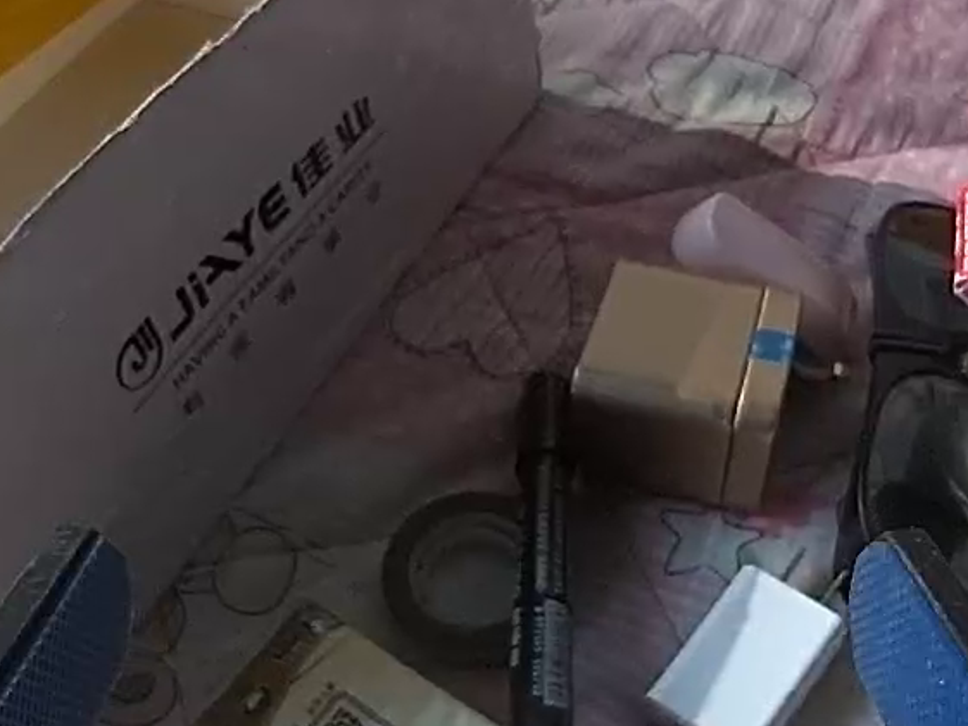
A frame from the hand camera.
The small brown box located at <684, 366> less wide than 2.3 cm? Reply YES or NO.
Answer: NO
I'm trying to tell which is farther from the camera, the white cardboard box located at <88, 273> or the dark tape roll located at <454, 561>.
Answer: The dark tape roll.
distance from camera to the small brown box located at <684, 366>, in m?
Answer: 0.26 m, roughly.
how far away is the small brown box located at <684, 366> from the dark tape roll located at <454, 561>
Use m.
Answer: That's roughly 0.08 m.
